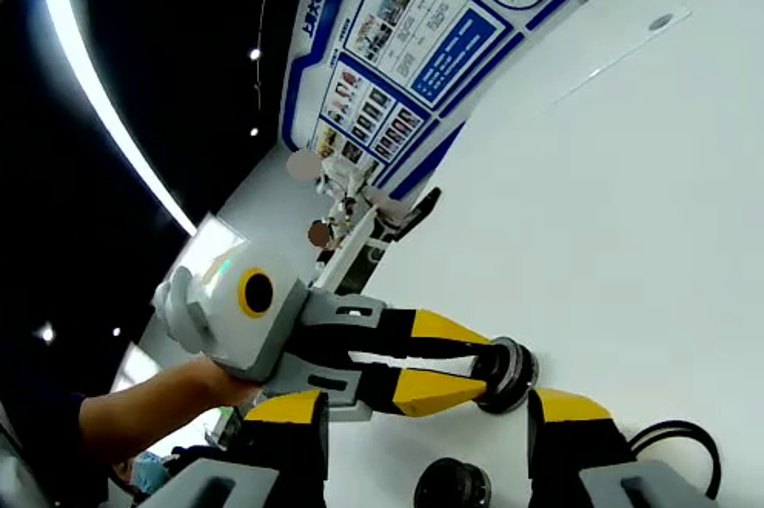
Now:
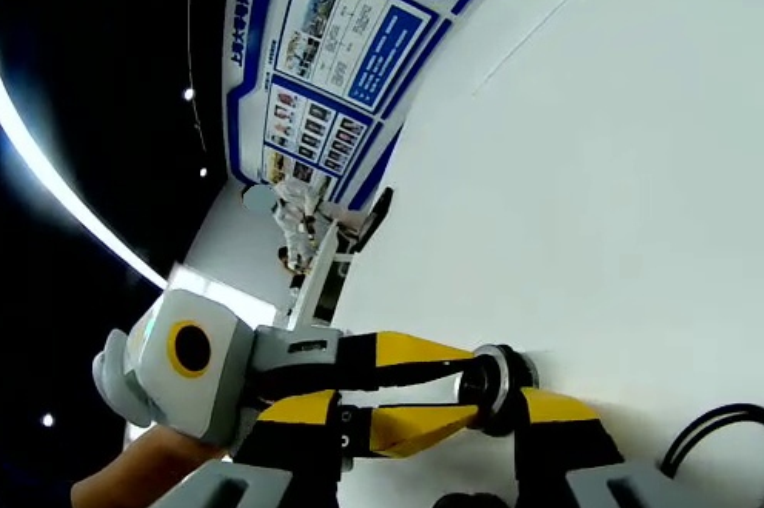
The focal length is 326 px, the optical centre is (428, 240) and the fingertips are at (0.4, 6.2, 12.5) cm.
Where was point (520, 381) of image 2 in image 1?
[525, 374]
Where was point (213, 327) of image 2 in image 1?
[278, 278]
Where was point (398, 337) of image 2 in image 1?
[433, 316]
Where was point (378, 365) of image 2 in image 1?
[412, 335]
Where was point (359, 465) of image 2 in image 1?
[376, 418]
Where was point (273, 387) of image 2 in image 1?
[316, 339]
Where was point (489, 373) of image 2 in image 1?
[501, 359]
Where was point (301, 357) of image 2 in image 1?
[346, 319]
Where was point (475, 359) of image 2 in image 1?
[491, 346]
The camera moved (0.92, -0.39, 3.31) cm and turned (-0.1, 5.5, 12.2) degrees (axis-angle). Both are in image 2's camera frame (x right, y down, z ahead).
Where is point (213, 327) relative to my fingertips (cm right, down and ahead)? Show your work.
In image 1: (278, 278)
Lens distortion: too large to triangulate
Depth ~ 13.1 cm
Right of the camera ~ -10.6 cm
Down from the camera ~ 4.2 cm
From the fingertips = (right, down, depth) - fingertips = (-10.6, 4.2, 13.1) - (0.4, 6.2, 12.5) = (-11.0, -2.0, 0.6) cm
If I closed now, would that point be between the fingertips? no
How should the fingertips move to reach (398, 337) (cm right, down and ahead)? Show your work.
In image 1: (433, 316)
Lens distortion: too large to triangulate
Depth ~ 15.3 cm
Right of the camera ~ -1.5 cm
Down from the camera ~ 4.7 cm
From the fingertips = (right, down, depth) - fingertips = (-1.5, 4.7, 15.3) - (0.4, 6.2, 12.5) = (-1.9, -1.5, 2.8) cm
If I closed now, would that point be between the fingertips? no
